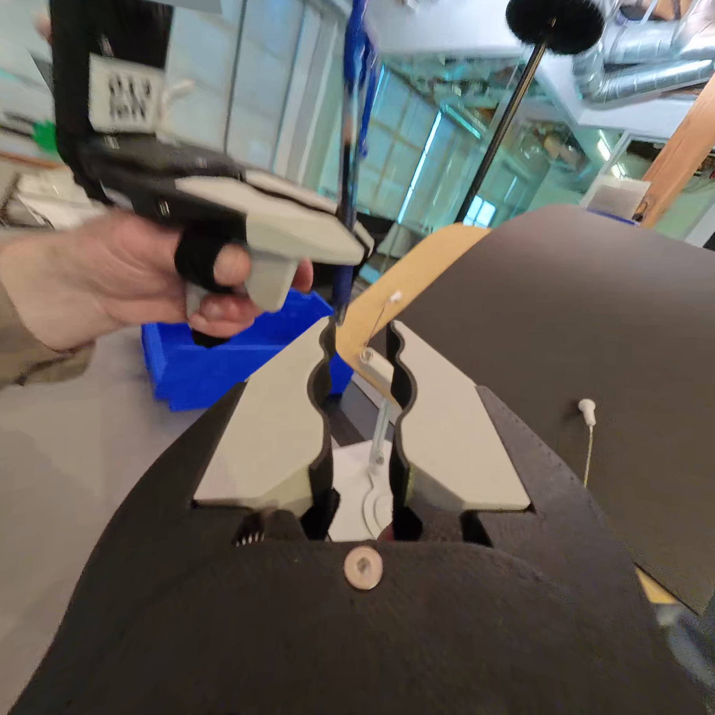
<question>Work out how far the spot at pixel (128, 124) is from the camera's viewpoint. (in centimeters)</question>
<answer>Maybe 17.3 cm.</answer>
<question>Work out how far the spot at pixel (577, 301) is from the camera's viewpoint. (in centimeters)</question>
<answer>Maybe 30.1 cm.</answer>
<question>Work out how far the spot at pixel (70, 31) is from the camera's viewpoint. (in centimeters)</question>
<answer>Maybe 13.5 cm.</answer>
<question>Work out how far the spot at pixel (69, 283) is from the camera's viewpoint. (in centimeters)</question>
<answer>Maybe 19.5 cm.</answer>
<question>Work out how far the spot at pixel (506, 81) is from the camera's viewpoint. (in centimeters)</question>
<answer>Maybe 376.1 cm.</answer>
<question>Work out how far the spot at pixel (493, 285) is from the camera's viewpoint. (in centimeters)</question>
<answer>Maybe 32.6 cm.</answer>
